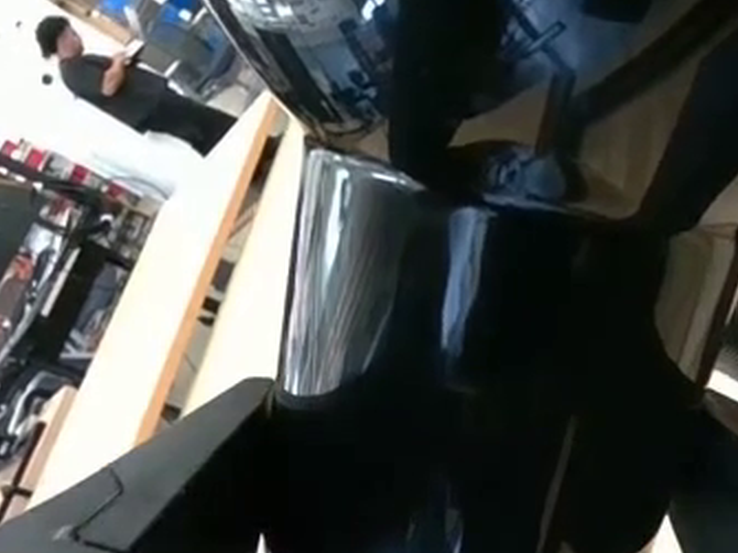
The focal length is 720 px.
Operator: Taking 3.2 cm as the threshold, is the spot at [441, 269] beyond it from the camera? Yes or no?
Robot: Yes
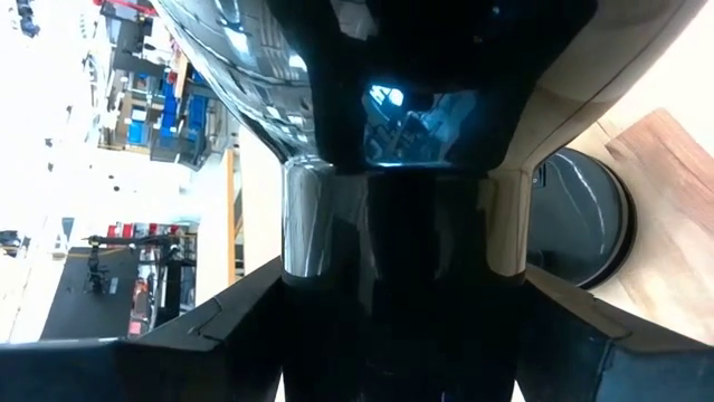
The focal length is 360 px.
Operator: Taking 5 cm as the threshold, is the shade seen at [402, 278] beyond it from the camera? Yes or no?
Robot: Yes
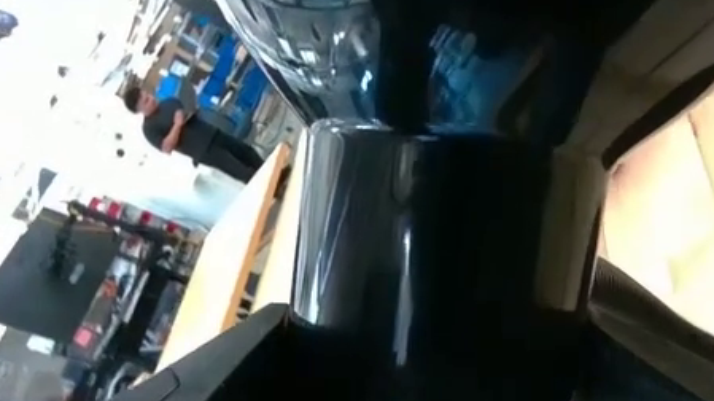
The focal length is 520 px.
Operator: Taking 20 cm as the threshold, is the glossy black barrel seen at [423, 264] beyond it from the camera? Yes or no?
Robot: No
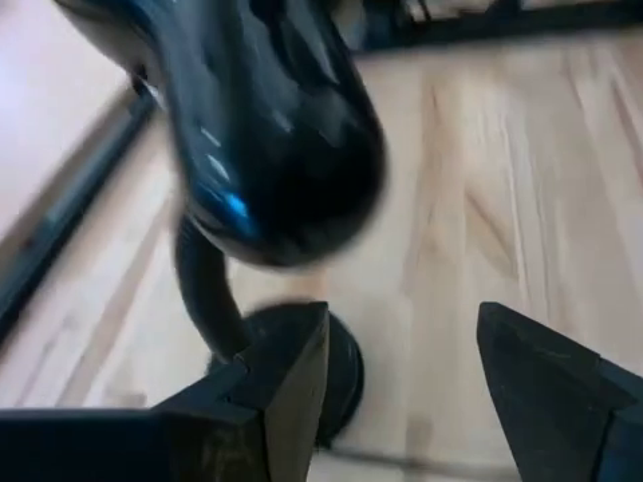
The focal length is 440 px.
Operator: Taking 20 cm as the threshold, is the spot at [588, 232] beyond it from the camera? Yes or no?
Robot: Yes
